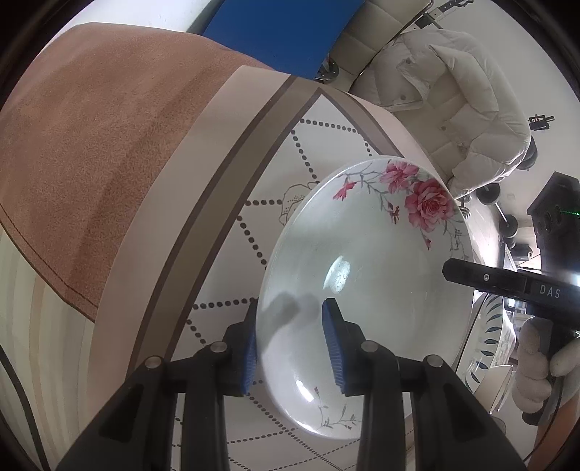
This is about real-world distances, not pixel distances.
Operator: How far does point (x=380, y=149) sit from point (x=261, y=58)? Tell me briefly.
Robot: 0.403 meters or so.
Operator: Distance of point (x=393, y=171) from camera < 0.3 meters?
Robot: Yes
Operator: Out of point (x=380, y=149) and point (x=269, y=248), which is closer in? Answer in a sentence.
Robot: Pretty sure it's point (x=269, y=248).
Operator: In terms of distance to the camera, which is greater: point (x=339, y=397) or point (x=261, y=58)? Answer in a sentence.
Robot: That's point (x=261, y=58).
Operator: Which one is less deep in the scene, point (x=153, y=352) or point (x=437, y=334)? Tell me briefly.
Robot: Point (x=153, y=352).
